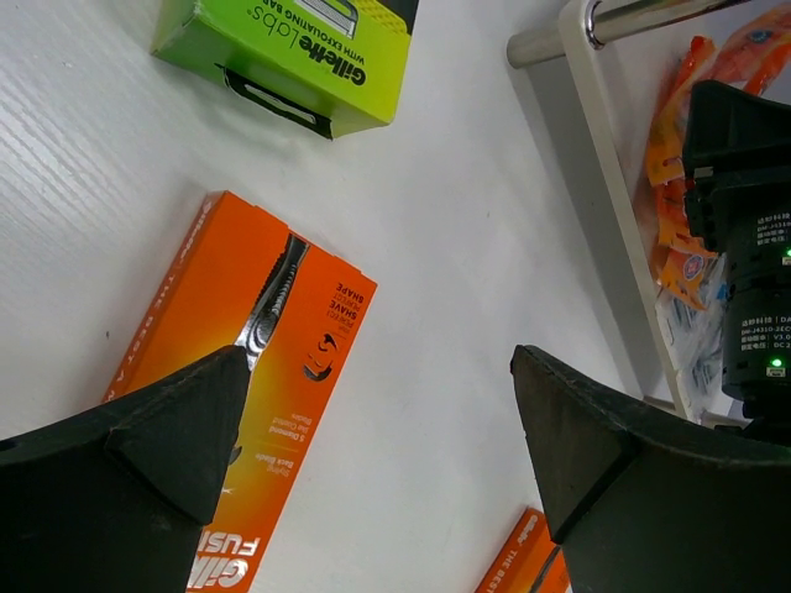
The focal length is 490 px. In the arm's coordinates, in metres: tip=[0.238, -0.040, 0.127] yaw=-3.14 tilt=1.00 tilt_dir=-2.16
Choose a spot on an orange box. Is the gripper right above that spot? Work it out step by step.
Orange box: pixel (240, 264)
Spot straight below the gripper: (247, 321)
Error right in the image: about -0.003 m
Error up in the image: about 0.026 m
Image right, in the arm's axes = (cos(yaw), sin(yaw)) = (cos(-3.14), sin(-3.14)) = (-1.000, -0.002)
Image up, in the arm's axes = (-sin(yaw), cos(yaw)) = (0.002, -1.000)
Move = error right * image right + error up * image up = -0.003 * (-1.000, -0.002) + 0.026 * (0.002, -1.000) = (0.003, -0.026) m
New position = tip + move = (0.238, -0.040) + (0.003, -0.026) = (0.241, -0.066) m
Length of the move = sqrt(0.003^2 + (-0.026)^2) = 0.026 m
Lined up (within 0.02 m)? 0.026 >= 0.02, so no
